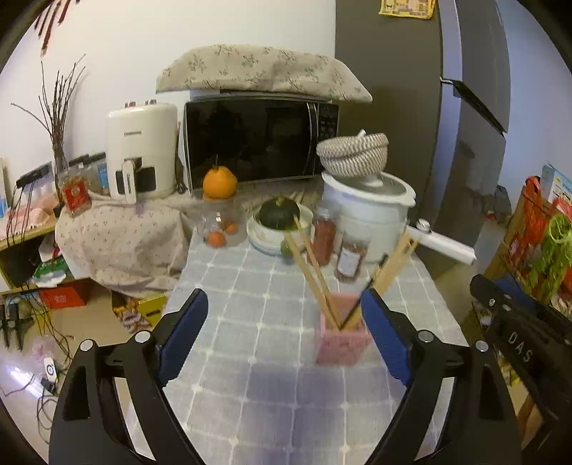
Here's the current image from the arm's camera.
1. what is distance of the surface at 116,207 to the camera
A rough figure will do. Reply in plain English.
The camera is separated from the surface at 116,207 by 0.51m.
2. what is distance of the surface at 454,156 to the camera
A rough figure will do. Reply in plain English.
The camera is separated from the surface at 454,156 by 0.45m.
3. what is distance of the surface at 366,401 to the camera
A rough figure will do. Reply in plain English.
The camera is separated from the surface at 366,401 by 0.24m.
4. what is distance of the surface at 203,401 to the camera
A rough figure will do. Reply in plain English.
The camera is separated from the surface at 203,401 by 0.23m.
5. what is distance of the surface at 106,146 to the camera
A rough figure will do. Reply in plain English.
The camera is separated from the surface at 106,146 by 0.45m.
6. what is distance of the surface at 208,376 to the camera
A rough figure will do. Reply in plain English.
The camera is separated from the surface at 208,376 by 0.27m.
